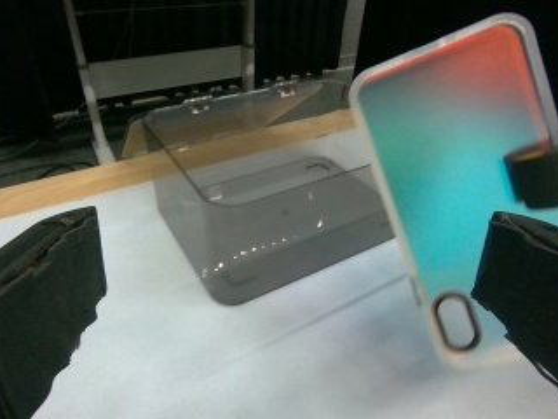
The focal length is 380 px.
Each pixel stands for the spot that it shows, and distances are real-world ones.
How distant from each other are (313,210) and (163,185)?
0.458ft

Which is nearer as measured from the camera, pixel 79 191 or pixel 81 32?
pixel 79 191

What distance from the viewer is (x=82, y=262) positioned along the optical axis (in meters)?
0.076

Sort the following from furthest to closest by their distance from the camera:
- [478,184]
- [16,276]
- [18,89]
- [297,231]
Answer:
1. [18,89]
2. [297,231]
3. [478,184]
4. [16,276]

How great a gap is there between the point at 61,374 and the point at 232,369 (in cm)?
11.3

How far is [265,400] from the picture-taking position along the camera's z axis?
0.238 m

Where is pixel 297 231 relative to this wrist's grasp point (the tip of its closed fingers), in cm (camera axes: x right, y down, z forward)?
(1.1, 0.9, 16.9)

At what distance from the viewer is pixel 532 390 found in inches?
10.23

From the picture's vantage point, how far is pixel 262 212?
9.89 inches

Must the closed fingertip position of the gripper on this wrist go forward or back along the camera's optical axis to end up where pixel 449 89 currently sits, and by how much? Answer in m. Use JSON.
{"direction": "forward", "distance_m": 0.052}

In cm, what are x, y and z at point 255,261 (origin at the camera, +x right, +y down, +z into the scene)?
(-1.8, 3.7, 27.6)

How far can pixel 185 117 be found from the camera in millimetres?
367

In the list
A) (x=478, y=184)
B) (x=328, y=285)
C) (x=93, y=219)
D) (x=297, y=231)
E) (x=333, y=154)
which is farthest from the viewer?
(x=333, y=154)

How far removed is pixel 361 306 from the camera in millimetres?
305

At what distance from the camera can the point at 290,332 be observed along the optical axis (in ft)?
0.917

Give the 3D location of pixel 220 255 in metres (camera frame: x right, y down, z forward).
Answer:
(-0.041, 0.032, 0.260)

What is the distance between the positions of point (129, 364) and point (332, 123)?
1.130 ft

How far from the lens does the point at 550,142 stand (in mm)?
164

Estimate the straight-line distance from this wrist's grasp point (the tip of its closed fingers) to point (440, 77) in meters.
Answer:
0.106

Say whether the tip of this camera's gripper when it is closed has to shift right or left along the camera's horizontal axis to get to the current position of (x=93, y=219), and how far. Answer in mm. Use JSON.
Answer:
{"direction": "left", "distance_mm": 43}

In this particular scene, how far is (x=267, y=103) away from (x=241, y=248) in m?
0.210

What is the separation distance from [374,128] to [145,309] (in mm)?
215

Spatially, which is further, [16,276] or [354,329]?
[354,329]

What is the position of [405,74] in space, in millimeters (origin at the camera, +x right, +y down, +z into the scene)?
(55, -59, 168)

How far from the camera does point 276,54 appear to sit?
2001 mm

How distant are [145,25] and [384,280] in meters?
1.624

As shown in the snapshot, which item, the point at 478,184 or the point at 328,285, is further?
the point at 328,285
